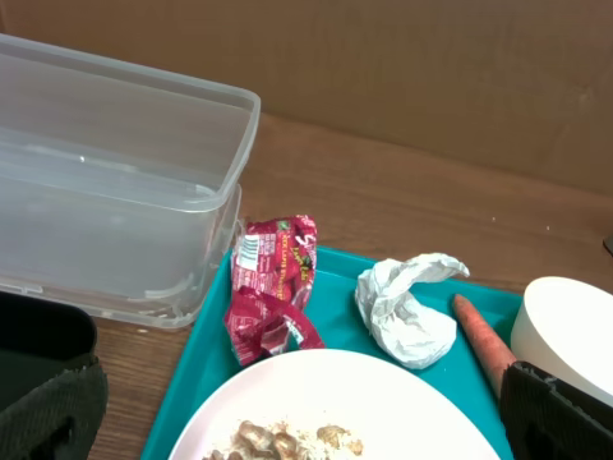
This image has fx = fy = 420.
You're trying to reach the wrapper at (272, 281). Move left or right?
left

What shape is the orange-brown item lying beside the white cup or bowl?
It is long and narrow, a bit like a carrot.

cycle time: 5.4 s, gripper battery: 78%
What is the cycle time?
The cycle time is 5.4 s.

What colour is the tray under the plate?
Teal

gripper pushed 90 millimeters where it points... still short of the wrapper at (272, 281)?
Yes

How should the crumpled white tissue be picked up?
Pinch it gently from above

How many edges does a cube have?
A cube has twelve edges.

